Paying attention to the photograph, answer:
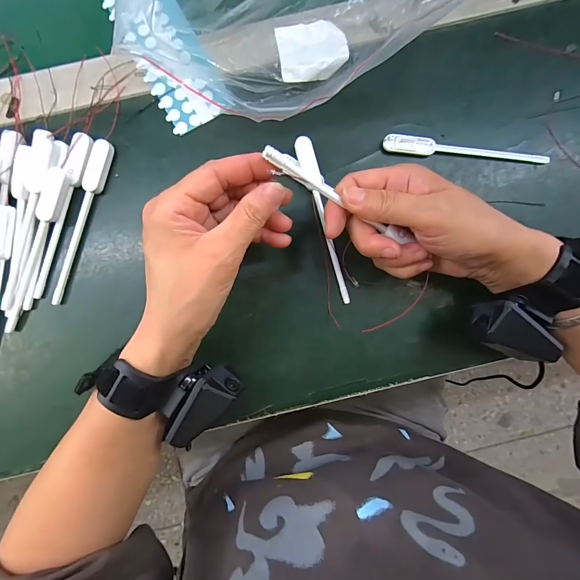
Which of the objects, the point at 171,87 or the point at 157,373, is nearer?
the point at 157,373

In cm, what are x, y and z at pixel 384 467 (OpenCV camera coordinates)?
(8.7, 16.2, 29.6)

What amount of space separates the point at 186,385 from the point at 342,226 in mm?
154

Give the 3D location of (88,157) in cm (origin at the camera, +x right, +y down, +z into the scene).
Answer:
(-17.2, -11.3, 27.5)

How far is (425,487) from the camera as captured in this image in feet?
0.876

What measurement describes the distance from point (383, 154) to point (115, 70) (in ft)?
0.799

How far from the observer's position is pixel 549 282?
0.222 metres

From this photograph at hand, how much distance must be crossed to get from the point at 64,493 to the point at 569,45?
1.781 feet

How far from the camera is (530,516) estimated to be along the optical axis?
0.769ft

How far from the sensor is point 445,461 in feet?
1.015

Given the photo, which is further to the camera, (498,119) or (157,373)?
(498,119)

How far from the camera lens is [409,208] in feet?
0.672

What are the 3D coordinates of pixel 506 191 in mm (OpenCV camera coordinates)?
(192, -87, 288)

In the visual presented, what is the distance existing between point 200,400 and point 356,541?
15.1 cm

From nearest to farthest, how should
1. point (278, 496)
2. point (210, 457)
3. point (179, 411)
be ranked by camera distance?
point (179, 411)
point (278, 496)
point (210, 457)

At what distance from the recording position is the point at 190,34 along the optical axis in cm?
28.5

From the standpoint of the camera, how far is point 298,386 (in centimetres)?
28.4

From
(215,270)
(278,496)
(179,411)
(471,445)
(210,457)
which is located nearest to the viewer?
(215,270)

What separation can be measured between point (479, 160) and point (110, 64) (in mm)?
332

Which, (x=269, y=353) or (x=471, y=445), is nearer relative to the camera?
(x=269, y=353)

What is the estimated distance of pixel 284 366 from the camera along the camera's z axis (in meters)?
0.282

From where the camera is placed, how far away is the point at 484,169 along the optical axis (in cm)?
28.7

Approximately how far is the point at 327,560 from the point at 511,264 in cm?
23.8
